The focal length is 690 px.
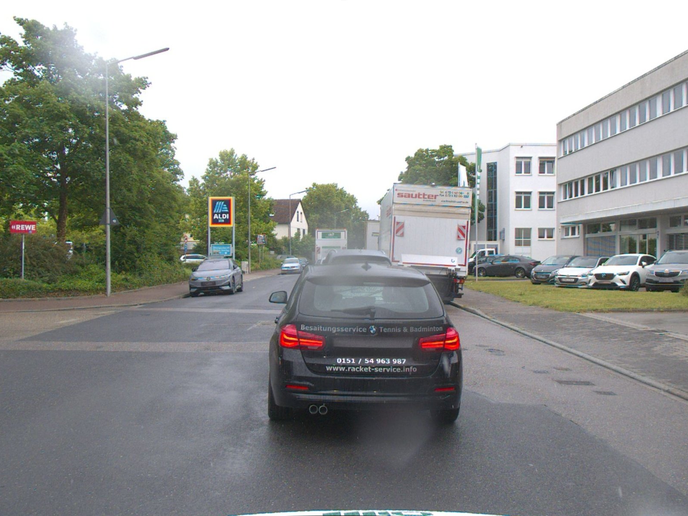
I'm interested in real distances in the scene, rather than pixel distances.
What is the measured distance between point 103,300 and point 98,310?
5172 mm

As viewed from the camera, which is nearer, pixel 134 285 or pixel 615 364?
pixel 615 364

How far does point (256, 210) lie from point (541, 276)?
4302 centimetres

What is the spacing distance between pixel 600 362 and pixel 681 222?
34.5m

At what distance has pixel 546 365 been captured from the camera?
10.5 meters

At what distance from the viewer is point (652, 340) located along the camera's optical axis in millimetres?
13123

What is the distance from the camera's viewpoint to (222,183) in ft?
225

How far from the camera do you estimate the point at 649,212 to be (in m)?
41.6

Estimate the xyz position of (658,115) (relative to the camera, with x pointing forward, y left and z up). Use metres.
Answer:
(43.20, -19.58, 8.43)

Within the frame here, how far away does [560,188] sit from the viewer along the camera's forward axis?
60952 millimetres

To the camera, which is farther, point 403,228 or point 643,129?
point 643,129

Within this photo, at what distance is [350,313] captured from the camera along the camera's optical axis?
5614 mm

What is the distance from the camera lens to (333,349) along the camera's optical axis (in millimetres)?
5778

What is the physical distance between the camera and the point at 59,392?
7823 mm

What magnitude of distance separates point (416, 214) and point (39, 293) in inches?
509

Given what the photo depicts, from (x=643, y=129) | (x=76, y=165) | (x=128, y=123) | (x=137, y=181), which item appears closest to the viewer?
(x=76, y=165)

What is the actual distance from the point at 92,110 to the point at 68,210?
474 centimetres

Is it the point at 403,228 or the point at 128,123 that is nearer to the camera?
the point at 403,228

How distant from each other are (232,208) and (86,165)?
32391 mm

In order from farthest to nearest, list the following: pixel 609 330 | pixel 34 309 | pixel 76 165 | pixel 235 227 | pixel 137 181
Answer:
pixel 235 227 > pixel 137 181 > pixel 76 165 > pixel 34 309 > pixel 609 330

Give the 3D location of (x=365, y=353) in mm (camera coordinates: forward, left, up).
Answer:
(5683, -175, -744)

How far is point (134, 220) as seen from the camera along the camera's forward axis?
33287 mm

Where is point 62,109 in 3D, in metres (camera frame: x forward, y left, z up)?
(25.02, 10.20, 5.10)
